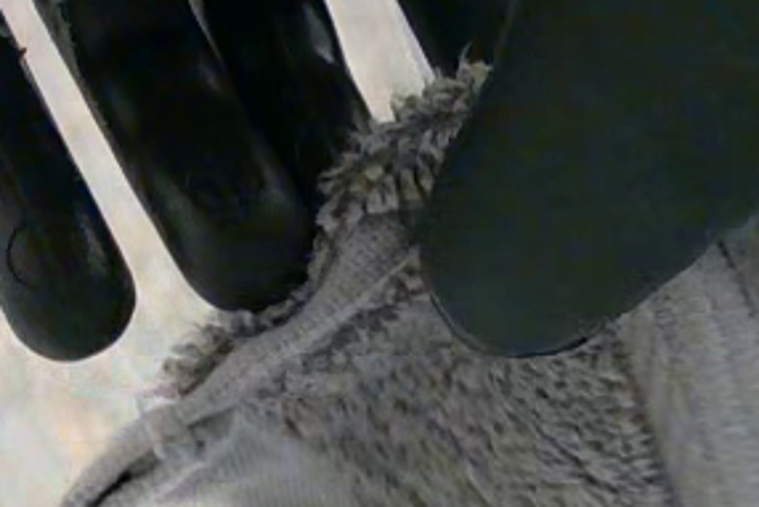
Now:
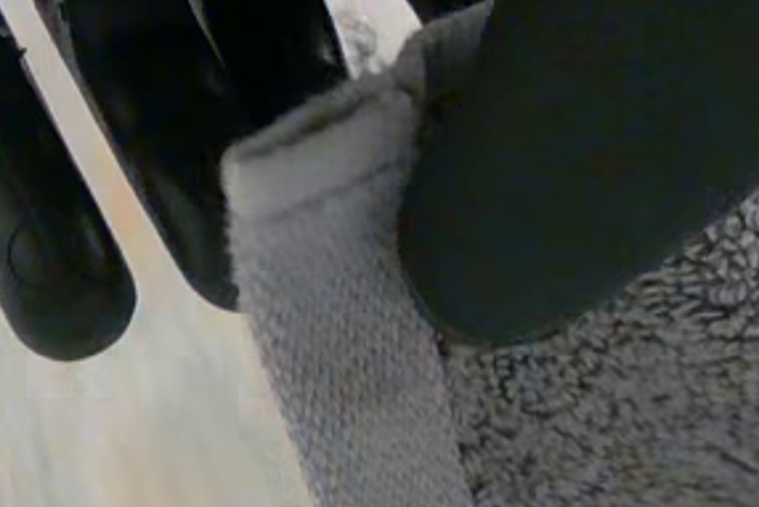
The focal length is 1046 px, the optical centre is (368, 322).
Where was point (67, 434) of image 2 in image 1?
out of view
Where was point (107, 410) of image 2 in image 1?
out of view
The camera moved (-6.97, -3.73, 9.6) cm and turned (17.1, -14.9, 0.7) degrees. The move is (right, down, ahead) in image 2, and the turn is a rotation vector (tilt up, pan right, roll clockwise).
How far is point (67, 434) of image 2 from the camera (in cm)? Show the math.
Match in image 1: out of view, so can't triangulate
Estimated depth: about 61.1 cm
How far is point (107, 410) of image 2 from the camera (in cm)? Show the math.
Match in image 1: out of view, so can't triangulate
Estimated depth: about 61.2 cm
